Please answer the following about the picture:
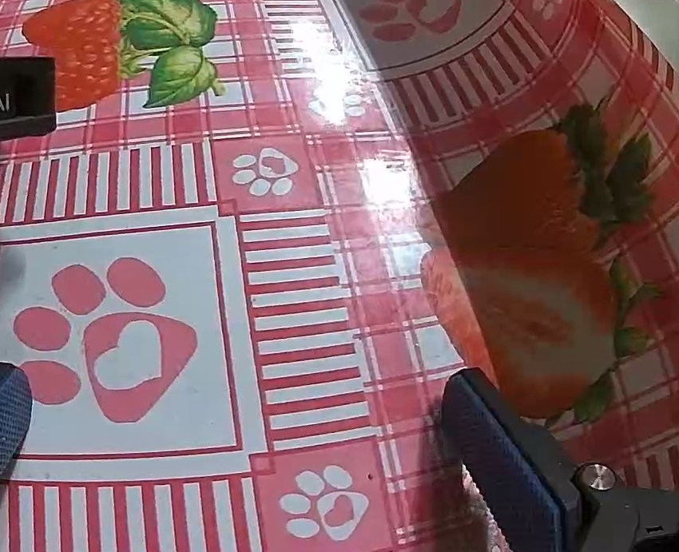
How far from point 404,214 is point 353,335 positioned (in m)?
0.041

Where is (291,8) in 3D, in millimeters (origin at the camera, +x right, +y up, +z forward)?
(-16, 111, 184)

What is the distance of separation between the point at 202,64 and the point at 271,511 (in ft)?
0.477

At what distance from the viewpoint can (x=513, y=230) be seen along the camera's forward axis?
0.446ft

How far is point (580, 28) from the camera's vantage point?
122mm

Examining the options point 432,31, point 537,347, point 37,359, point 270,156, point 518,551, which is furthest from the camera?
point 432,31

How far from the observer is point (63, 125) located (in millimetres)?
136

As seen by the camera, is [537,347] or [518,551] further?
[537,347]

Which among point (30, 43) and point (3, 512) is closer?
point (3, 512)

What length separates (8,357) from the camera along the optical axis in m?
0.101

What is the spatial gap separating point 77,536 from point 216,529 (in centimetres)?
3.1

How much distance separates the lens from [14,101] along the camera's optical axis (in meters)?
0.082

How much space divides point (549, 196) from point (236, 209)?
0.296 feet

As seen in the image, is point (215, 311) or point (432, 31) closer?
point (215, 311)

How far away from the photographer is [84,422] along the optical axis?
99 millimetres

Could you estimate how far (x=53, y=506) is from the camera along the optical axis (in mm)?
88

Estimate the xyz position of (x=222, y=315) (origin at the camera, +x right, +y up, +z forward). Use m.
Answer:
(-0.029, -0.010, 0.119)

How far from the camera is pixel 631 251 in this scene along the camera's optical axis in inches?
4.49

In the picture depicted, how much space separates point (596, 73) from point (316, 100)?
9.2cm

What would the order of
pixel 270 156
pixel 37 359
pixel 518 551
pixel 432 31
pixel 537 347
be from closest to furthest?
pixel 518 551, pixel 37 359, pixel 537 347, pixel 270 156, pixel 432 31

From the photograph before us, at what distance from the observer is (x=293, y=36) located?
0.175 meters

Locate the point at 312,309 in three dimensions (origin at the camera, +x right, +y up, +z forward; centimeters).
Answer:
(-0.7, -0.8, 12.4)

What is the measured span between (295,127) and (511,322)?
0.088 metres
